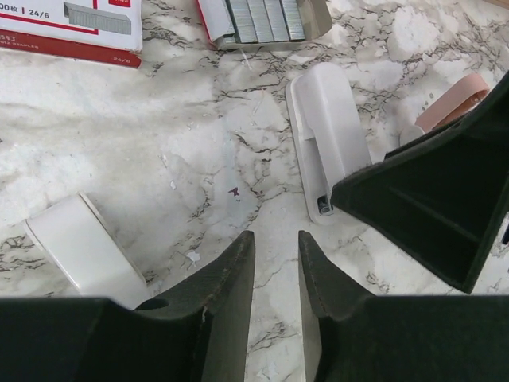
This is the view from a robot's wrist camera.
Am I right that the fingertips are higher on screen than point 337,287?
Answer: Yes.
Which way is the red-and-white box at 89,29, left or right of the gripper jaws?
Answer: Left.
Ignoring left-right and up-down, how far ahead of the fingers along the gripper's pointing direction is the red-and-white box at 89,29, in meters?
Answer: That'd be 0.084 m.
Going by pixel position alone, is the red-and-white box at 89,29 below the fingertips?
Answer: No.
